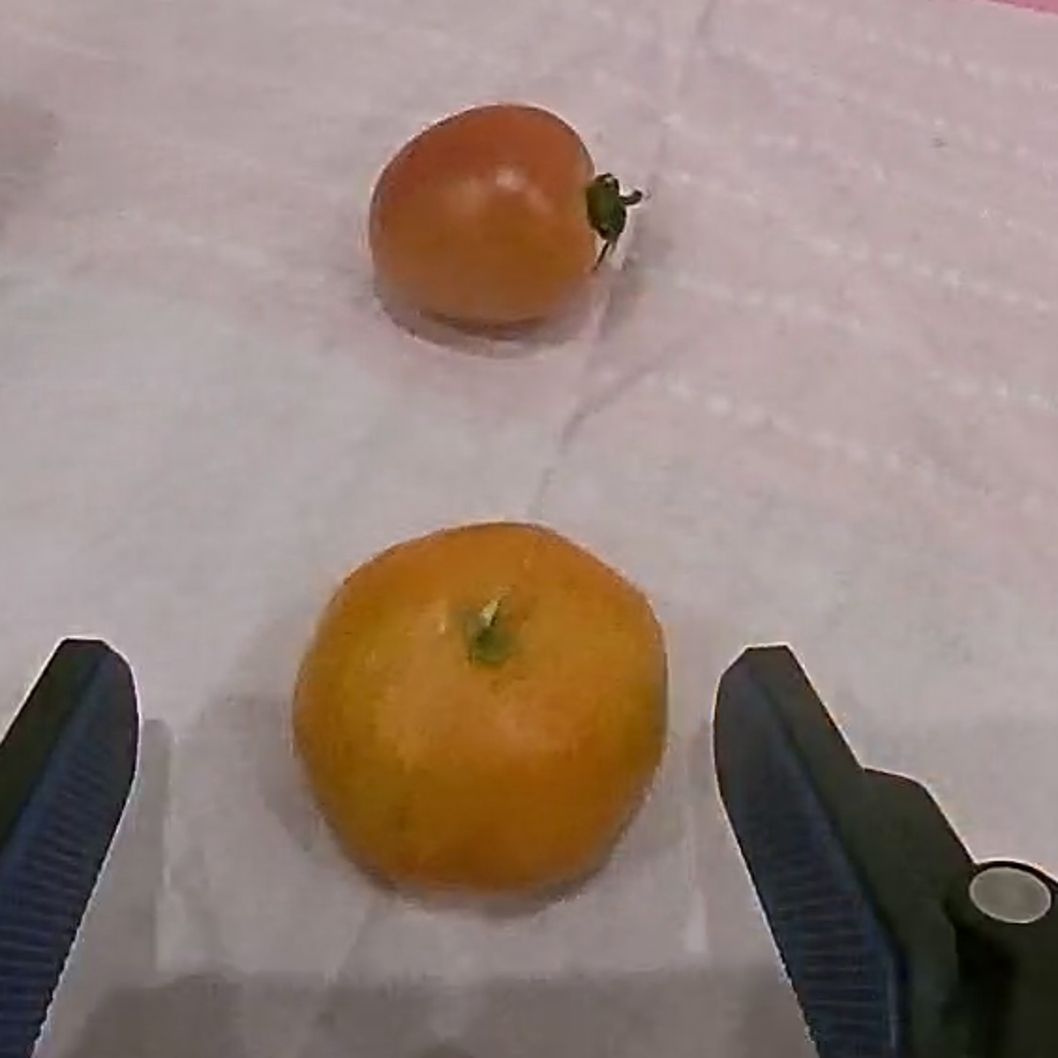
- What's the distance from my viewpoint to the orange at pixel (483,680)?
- It's 11.1 cm away.
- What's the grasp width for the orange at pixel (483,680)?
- Looks like 3.8 cm.
